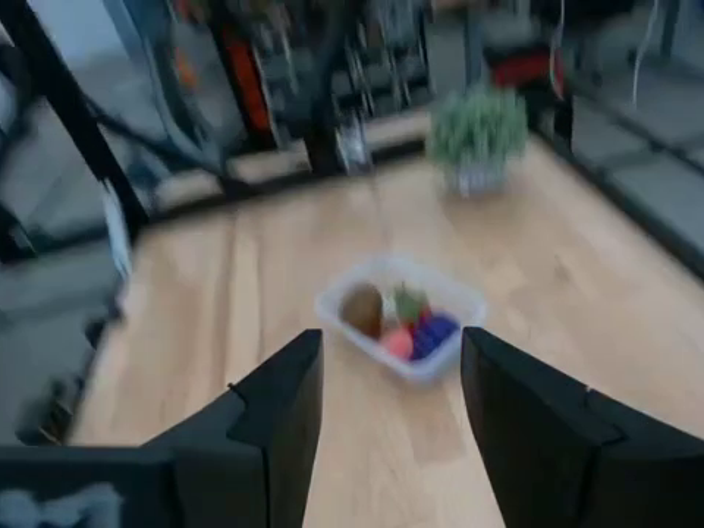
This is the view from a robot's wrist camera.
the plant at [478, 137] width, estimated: 132mm
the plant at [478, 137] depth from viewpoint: 649mm
